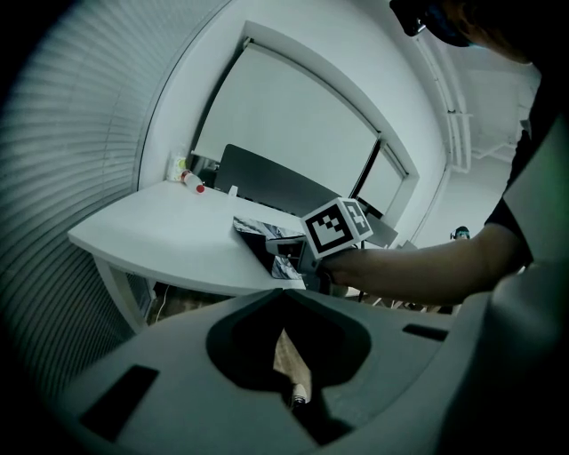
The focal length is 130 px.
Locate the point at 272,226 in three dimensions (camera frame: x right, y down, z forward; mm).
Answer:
(-48, 2, 556)

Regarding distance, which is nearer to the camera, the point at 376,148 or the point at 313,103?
the point at 313,103

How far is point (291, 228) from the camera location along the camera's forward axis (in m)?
0.622

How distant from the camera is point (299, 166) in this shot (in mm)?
895

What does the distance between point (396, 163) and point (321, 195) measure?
1236 mm

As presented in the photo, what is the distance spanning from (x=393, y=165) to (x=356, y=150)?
2.408ft

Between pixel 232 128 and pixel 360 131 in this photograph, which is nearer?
pixel 232 128

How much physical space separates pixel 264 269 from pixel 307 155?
0.851 meters

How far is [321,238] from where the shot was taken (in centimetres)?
17.6

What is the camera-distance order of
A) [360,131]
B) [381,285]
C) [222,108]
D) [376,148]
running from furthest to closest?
[376,148], [360,131], [222,108], [381,285]

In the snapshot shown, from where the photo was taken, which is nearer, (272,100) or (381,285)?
(381,285)

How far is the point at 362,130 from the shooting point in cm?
88.9

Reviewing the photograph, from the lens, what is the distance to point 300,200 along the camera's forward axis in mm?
815

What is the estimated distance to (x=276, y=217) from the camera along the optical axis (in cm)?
67.4

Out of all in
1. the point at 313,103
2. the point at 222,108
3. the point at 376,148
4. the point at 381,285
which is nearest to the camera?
the point at 381,285

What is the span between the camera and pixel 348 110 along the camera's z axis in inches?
30.88

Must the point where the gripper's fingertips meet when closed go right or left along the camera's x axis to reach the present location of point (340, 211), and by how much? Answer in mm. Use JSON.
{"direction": "right", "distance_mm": 64}

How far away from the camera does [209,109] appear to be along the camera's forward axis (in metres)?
0.626

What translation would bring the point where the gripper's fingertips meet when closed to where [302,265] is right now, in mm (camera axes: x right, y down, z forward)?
(21, 8, 94)

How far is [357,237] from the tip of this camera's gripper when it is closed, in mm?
99

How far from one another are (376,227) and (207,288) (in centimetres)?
141.7

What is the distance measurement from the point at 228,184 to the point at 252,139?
33.4 centimetres

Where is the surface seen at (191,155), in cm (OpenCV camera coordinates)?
(-63.8, -48.3, 76.1)

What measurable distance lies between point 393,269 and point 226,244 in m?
0.339

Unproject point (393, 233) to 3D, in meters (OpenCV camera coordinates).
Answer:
(1.285, 0.089, 1.330)

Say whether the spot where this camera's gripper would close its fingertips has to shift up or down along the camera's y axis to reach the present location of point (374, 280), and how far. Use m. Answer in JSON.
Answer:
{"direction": "down", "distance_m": 0.022}

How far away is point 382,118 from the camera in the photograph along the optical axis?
30.37 inches
